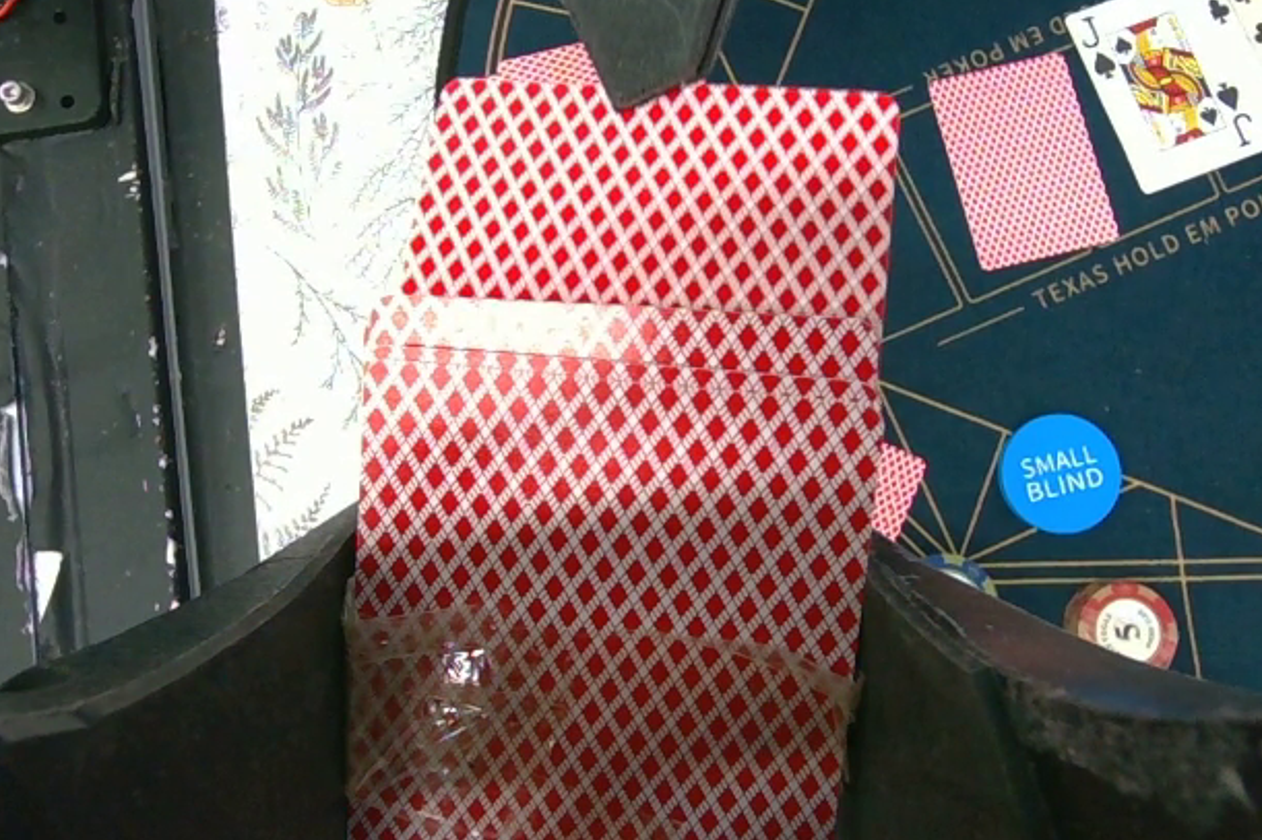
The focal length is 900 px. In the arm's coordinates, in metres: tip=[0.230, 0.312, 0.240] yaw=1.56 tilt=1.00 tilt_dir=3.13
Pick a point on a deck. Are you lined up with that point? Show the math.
Deck: at (604, 583)
Going straight down, the gripper lands at: (594, 513)
Offset right in the image ≈ 0.002 m
Offset up in the image ≈ -0.009 m
Image right, in the arm's axes = (cos(yaw), sin(yaw)) = (cos(1.56), sin(1.56)) = (0.011, 1.000)
Image up, in the arm's axes = (-sin(yaw), cos(yaw)) = (-1.000, 0.011)
Move = offset right × image right + offset up × image up = 0.002 × (0.011, 1.000) + (-0.009) × (-1.000, 0.011) = (0.009, 0.002) m
Target = tip + move = (0.230, 0.312) + (0.009, 0.002) = (0.239, 0.314) m
Distance to move = √(0.009² + 0.002²) = 0.009 m
Lined up (within 0.02 m)? 0.009 < 0.02, so yes
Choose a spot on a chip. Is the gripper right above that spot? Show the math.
Chip: at (1120, 622)
Going straight down, the gripper lands at: (594, 513)
Offset right in the image ≈ 0.207 m
Offset up in the image ≈ -0.045 m
Image right, in the arm's axes = (cos(yaw), sin(yaw)) = (cos(1.56), sin(1.56)) = (0.011, 1.000)
Image up, in the arm's axes = (-sin(yaw), cos(yaw)) = (-1.000, 0.011)
Move = offset right × image right + offset up × image up = 0.207 × (0.011, 1.000) + (-0.045) × (-1.000, 0.011) = (0.047, 0.207) m
Target = tip + move = (0.230, 0.312) + (0.047, 0.207) = (0.277, 0.519) m
Distance to move = √(0.047² + 0.207²) = 0.212 m
Lined up (within 0.02 m)? 0.212 ≥ 0.02, so no
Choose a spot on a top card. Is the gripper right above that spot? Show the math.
Top card: at (668, 188)
Going straight down, the gripper lands at: (594, 513)
Offset right in the image ≈ 0.011 m
Offset up in the image ≈ 0.041 m
Image right, in the arm's axes = (cos(yaw), sin(yaw)) = (cos(1.56), sin(1.56)) = (0.011, 1.000)
Image up, in the arm's axes = (-sin(yaw), cos(yaw)) = (-1.000, 0.011)
Move = offset right × image right + offset up × image up = 0.011 × (0.011, 1.000) + 0.041 × (-1.000, 0.011) = (-0.041, 0.011) m
Target = tip + move = (0.230, 0.312) + (-0.041, 0.011) = (0.189, 0.323) m
Distance to move = √((-0.041)² + 0.011²) = 0.042 m
Lined up (within 0.02 m)? 0.042 ≥ 0.02, so no
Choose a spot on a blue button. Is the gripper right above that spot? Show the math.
Blue button: at (1060, 475)
Going straight down, the gripper lands at: (594, 513)
Offset right in the image ≈ 0.191 m
Offset up in the image ≈ 0.015 m
Image right, in the arm's axes = (cos(yaw), sin(yaw)) = (cos(1.56), sin(1.56)) = (0.011, 1.000)
Image up, in the arm's axes = (-sin(yaw), cos(yaw)) = (-1.000, 0.011)
Move = offset right × image right + offset up × image up = 0.191 × (0.011, 1.000) + 0.015 × (-1.000, 0.011) = (-0.013, 0.191) m
Target = tip + move = (0.230, 0.312) + (-0.013, 0.191) = (0.217, 0.503) m
Distance to move = √((-0.013)² + 0.191²) = 0.191 m
Lined up (within 0.02 m)? 0.191 ≥ 0.02, so no
